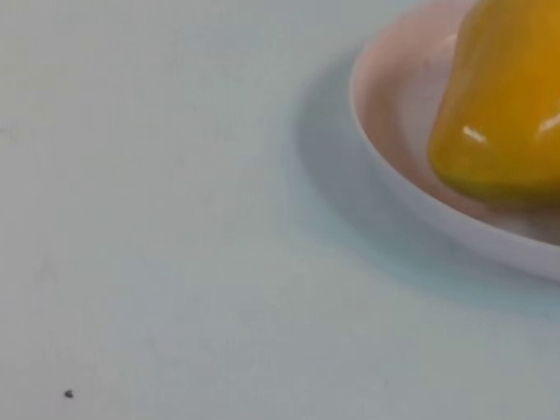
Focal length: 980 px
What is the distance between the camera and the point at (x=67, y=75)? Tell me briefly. About 42.0 centimetres.
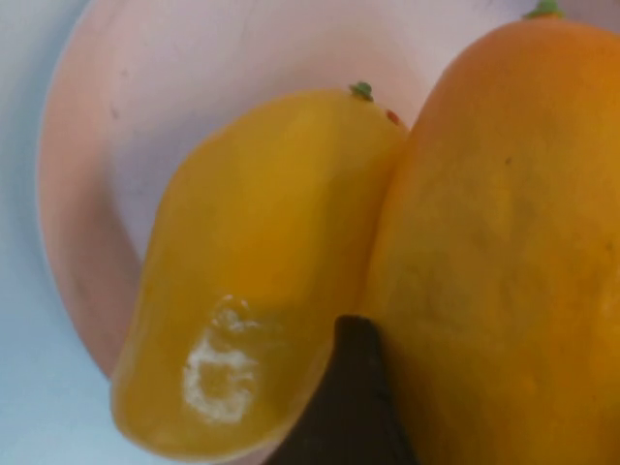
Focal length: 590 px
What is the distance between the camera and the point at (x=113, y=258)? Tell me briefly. About 20.4 centimetres.
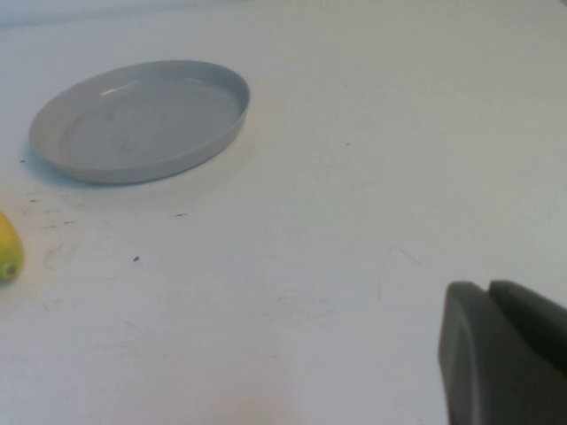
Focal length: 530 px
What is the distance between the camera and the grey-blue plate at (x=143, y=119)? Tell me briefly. About 45.8 centimetres.
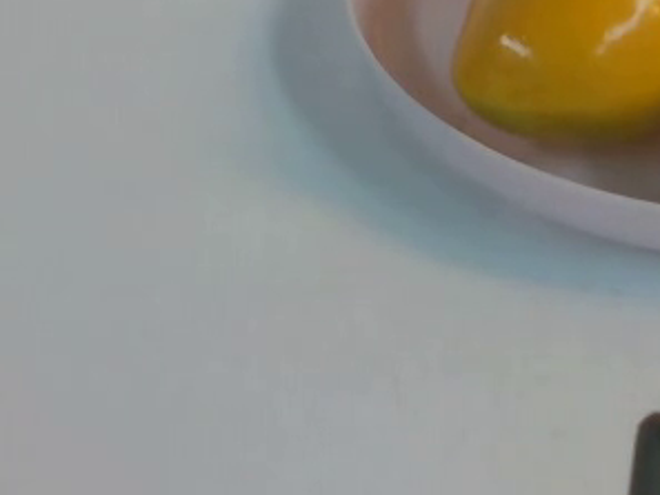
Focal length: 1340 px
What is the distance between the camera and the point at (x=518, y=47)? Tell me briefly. About 30.7 centimetres.
